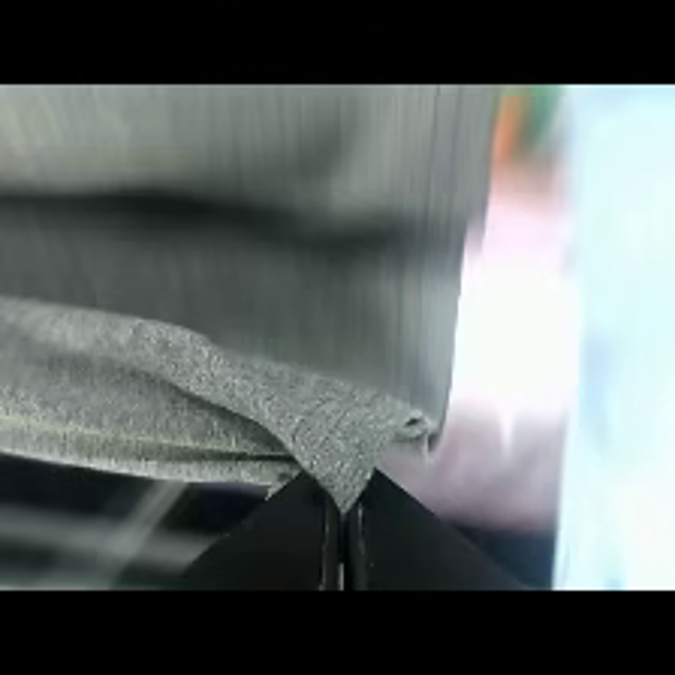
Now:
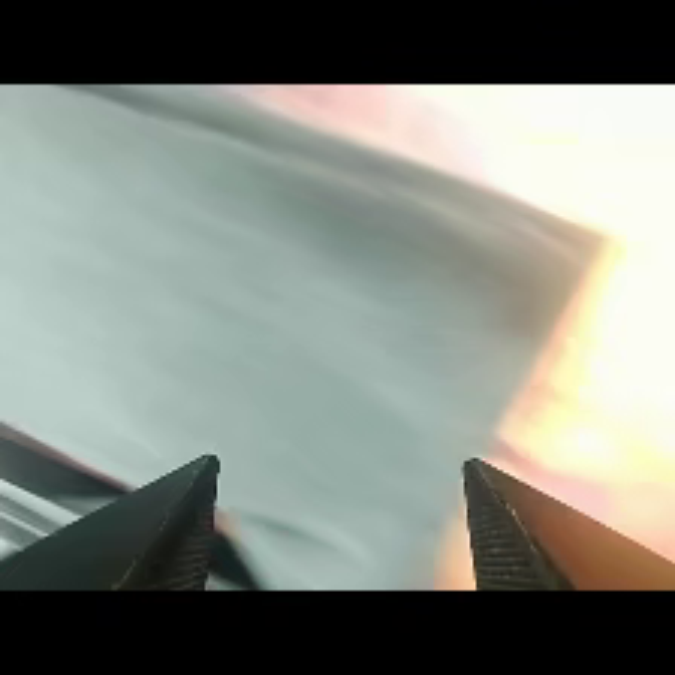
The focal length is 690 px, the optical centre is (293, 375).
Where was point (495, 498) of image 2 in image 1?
on the gripper
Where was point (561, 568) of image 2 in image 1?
on the gripper
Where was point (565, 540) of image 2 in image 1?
on the gripper
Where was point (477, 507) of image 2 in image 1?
on the gripper
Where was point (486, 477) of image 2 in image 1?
on the gripper
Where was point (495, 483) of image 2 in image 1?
on the gripper
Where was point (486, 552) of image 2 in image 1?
on the gripper
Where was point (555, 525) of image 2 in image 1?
on the gripper
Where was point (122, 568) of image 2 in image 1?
on the gripper
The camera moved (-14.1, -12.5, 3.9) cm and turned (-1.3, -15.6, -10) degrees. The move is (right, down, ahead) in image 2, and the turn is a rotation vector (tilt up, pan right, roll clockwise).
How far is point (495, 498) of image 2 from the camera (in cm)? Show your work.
Match in image 1: it moves with the camera, so can't triangulate
Estimated depth ≈ 14.9 cm
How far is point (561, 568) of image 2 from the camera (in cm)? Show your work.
Match in image 1: it moves with the camera, so can't triangulate
Estimated depth ≈ 11.8 cm
